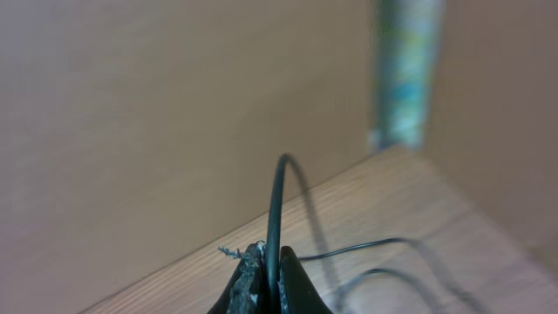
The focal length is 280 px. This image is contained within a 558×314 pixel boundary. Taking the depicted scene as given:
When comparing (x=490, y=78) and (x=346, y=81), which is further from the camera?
(x=346, y=81)

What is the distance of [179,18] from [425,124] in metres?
0.391

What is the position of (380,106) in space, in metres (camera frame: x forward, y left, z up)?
(0.488, -0.180, 0.084)

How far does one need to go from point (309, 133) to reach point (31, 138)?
1.089 feet

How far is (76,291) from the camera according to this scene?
457 mm

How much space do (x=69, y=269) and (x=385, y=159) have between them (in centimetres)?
55.0

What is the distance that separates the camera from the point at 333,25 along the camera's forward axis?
12.83 inches

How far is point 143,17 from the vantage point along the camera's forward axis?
24.8cm

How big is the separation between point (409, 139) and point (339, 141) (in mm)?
149

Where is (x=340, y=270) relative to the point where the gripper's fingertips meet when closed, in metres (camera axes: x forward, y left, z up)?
(0.338, -0.098, -0.142)

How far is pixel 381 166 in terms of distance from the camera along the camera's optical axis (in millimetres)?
523

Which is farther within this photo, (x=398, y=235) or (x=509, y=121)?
(x=398, y=235)

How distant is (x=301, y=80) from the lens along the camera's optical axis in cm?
36.2

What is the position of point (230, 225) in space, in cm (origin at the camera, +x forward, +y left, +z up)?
(50.8, 8.3, -12.6)

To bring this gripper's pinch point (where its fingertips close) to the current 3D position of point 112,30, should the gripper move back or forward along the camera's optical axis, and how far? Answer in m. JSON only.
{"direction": "forward", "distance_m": 0.151}

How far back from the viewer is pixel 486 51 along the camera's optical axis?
297 mm

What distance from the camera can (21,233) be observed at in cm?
34.5

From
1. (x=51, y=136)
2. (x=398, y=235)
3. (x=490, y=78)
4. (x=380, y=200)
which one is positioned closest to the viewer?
(x=51, y=136)

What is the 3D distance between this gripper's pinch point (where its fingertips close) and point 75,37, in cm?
26.1

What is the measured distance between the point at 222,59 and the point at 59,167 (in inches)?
8.48

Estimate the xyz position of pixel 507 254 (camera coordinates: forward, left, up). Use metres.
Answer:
(0.386, -0.319, -0.136)

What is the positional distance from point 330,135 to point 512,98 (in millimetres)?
229

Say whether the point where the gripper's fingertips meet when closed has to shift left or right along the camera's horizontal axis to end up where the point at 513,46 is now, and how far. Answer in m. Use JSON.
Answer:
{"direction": "right", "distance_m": 0.229}

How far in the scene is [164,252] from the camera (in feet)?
1.581

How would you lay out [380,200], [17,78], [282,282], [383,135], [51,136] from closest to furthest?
[282,282] < [17,78] < [51,136] < [380,200] < [383,135]

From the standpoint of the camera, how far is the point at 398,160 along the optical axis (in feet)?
1.703

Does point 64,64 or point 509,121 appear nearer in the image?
point 64,64
